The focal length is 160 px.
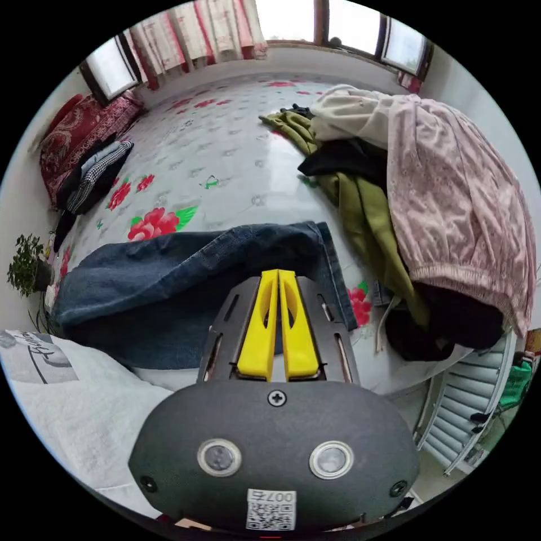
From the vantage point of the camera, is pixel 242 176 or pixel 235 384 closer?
pixel 235 384

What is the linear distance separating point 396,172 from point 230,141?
18.36 inches

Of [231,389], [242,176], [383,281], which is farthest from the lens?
[242,176]

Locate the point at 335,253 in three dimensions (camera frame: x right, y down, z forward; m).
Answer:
(0.112, -0.043, 0.267)

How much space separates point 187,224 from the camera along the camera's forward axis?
0.311 meters

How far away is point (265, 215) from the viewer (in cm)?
30.1

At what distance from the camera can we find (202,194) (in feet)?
1.080

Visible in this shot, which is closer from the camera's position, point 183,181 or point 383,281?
point 383,281

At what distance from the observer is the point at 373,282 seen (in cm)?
26.0

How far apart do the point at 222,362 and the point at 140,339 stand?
1.063ft

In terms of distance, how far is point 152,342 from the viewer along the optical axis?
0.248m

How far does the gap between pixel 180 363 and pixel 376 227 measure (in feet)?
1.356

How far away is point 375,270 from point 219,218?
1.027 feet

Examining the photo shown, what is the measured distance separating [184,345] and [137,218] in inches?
14.66

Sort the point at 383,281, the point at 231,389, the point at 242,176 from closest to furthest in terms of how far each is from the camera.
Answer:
1. the point at 231,389
2. the point at 383,281
3. the point at 242,176

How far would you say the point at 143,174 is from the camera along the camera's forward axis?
39.0 cm

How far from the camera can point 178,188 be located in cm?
34.4

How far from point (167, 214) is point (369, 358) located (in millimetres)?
532

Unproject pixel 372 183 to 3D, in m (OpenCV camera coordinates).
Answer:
(0.187, -0.173, 0.227)

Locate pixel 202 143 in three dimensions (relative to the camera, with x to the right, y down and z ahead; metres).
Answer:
(-0.236, -0.451, 0.393)

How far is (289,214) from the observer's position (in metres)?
0.299

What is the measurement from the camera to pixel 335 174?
25.7cm
